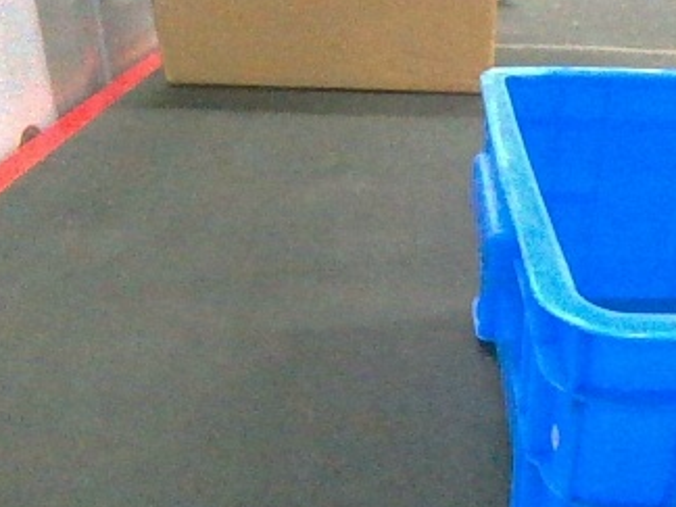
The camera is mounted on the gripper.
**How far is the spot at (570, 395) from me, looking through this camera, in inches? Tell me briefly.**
About 10.2 inches.

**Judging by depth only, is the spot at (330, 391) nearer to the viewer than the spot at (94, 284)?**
yes

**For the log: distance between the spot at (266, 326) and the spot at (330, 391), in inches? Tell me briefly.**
Around 3.9 inches.

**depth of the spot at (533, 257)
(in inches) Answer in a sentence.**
It's about 11.1 inches away.

